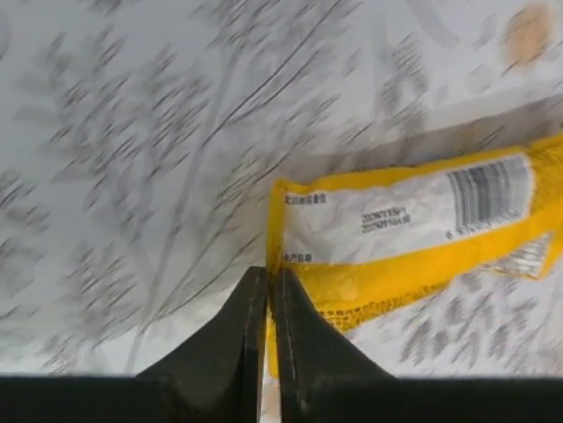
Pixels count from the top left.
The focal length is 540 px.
From where the picture was taken, the spot at pixel (379, 212) is about 15.2 cm away.
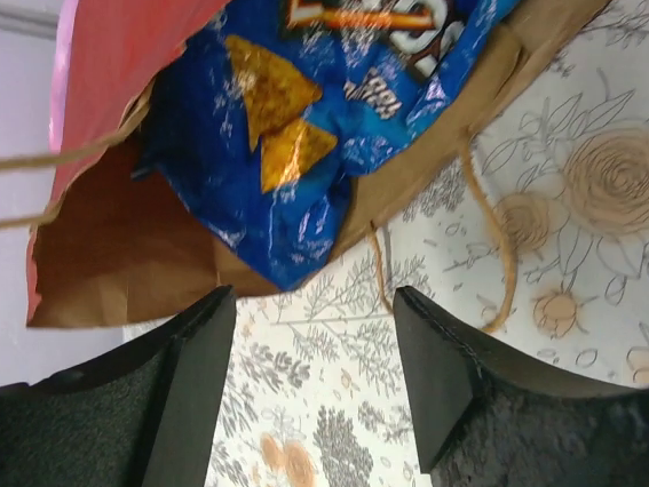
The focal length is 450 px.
From where the picture was taken, the spot at pixel (123, 384) is about 7.0 cm away.
